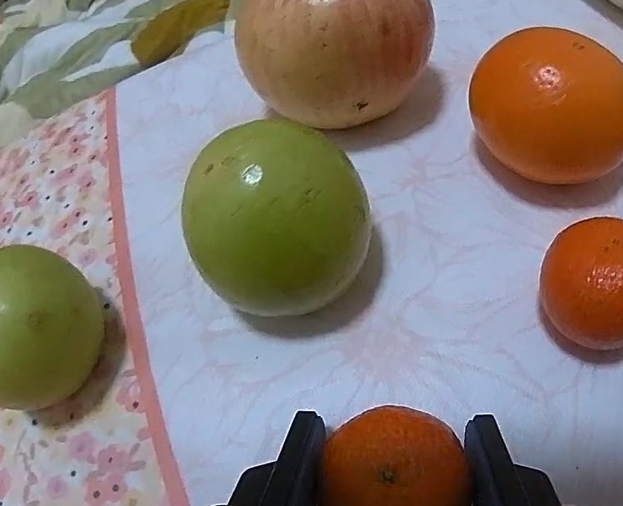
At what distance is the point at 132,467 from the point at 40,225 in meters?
0.121

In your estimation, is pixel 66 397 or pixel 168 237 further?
pixel 168 237

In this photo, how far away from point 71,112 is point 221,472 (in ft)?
0.684

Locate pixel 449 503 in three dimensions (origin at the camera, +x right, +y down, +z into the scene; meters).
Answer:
(0.027, 0.051, 0.089)

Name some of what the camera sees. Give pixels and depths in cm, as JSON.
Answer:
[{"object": "red-yellow apple", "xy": [334, 46], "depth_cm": 14.7}, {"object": "small mandarin", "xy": [394, 483], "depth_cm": 8.9}]

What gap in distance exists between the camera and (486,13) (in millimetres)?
229

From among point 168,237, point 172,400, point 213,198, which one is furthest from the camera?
point 168,237

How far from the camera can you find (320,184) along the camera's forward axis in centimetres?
12.1

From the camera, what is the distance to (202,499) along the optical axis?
12.3 cm

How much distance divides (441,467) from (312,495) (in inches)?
1.10

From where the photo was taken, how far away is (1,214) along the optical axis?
0.685 feet

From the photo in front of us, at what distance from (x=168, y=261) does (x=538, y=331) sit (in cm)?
12.4

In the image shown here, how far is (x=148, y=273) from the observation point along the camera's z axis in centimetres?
17.0

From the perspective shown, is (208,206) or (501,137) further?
(501,137)

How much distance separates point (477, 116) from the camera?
151 millimetres

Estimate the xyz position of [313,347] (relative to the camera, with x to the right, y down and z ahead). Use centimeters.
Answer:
(0.0, 2.7, 14.3)

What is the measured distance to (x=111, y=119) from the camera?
228 mm

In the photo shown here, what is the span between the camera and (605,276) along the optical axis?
10.6 cm
